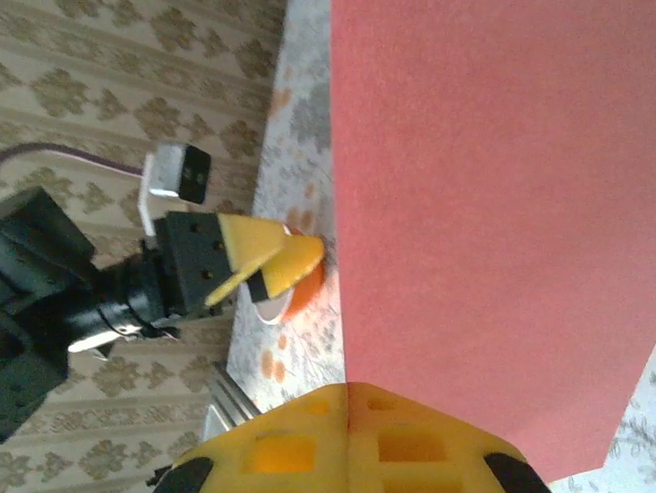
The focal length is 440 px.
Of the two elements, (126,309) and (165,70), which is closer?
(126,309)

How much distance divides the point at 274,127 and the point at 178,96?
0.167 meters

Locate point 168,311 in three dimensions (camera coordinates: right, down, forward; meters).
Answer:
(-0.094, 0.038, 0.262)

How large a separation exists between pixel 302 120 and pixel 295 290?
0.254 m

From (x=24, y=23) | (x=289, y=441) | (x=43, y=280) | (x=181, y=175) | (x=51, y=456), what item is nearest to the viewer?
(x=289, y=441)

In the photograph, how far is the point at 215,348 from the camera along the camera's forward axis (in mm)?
806

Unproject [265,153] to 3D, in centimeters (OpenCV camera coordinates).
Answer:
(-10.1, -15.1, 71.1)

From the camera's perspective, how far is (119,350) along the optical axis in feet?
2.374

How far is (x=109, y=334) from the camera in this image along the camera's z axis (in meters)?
0.285

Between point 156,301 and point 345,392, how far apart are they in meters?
0.203

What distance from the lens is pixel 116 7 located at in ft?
2.120

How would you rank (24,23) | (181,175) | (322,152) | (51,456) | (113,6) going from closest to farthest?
(181,175) < (322,152) < (24,23) < (113,6) < (51,456)

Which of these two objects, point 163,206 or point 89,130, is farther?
point 89,130

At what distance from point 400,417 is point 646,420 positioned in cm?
23.2

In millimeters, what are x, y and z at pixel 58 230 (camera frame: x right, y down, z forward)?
(-175, -10, 287)

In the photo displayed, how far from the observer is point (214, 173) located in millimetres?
757

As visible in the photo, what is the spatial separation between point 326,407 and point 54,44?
731mm

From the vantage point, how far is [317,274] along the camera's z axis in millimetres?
516

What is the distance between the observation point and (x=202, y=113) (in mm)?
731

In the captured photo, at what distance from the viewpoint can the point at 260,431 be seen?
0.072 meters

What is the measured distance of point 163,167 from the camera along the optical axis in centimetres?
31.5

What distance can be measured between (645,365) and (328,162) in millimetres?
394

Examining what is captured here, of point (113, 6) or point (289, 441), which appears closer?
point (289, 441)
